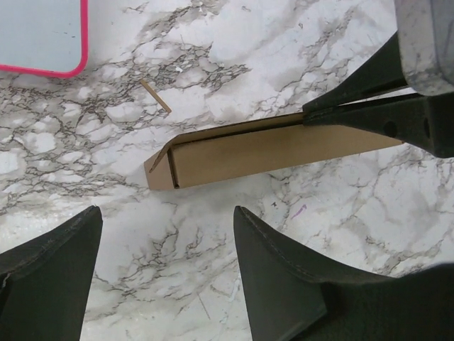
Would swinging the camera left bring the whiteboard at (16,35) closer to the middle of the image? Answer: Yes
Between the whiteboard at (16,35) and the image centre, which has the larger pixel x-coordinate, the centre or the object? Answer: The centre
